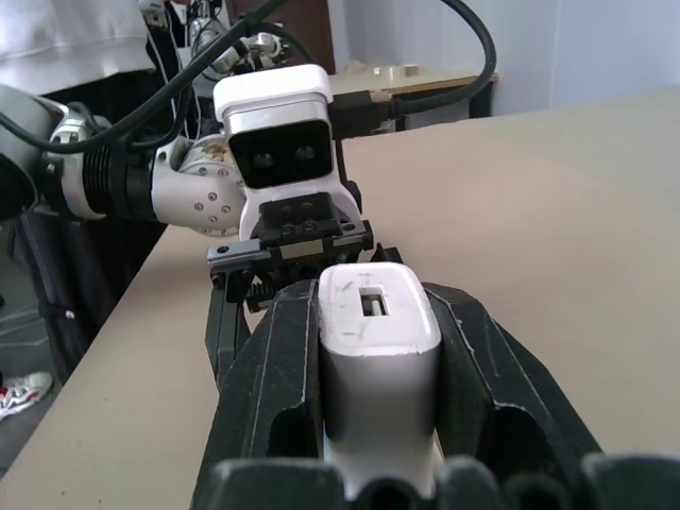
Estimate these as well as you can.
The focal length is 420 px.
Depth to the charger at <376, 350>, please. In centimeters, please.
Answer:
7.1cm
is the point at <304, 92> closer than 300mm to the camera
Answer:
Yes
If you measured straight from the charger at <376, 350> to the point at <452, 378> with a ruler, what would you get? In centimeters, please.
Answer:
1.3cm
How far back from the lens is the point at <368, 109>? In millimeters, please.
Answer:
180mm
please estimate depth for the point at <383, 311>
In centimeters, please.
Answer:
8.4cm
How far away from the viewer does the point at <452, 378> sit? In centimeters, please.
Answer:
7.0cm
